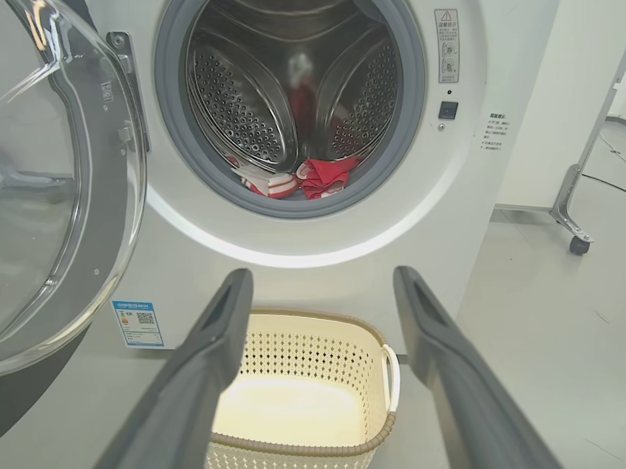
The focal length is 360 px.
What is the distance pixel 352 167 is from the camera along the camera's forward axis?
510 millimetres

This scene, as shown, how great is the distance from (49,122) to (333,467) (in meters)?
0.430

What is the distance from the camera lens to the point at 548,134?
1.008 meters

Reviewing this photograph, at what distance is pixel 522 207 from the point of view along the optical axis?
1157 millimetres

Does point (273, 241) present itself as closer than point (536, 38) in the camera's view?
No

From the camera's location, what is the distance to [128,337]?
0.617 meters

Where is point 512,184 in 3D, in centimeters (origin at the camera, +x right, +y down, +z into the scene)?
(61.7, -15.3, 109.9)

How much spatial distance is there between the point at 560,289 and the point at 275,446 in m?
0.857

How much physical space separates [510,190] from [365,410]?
869 millimetres

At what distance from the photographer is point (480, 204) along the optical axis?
480 mm

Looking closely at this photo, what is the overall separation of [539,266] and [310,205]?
2.627 feet

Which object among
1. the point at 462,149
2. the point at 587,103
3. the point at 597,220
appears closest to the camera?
the point at 462,149

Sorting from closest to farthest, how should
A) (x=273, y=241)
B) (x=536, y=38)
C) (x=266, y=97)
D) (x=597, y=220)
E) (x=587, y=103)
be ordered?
1. (x=536, y=38)
2. (x=273, y=241)
3. (x=266, y=97)
4. (x=587, y=103)
5. (x=597, y=220)

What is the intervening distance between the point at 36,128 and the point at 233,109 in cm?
37.9

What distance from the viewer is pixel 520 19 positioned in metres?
0.360

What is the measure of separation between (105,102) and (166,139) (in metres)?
0.117

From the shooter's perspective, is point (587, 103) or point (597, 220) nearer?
point (587, 103)

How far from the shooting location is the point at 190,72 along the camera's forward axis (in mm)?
423

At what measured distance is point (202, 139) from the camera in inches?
18.62

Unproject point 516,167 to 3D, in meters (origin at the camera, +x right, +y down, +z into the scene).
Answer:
(0.614, -0.200, 1.066)

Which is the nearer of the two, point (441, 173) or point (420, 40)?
point (420, 40)

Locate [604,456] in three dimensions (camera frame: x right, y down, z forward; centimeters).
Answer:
(44.7, 34.1, 54.3)

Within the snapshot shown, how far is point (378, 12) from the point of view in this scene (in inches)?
15.27
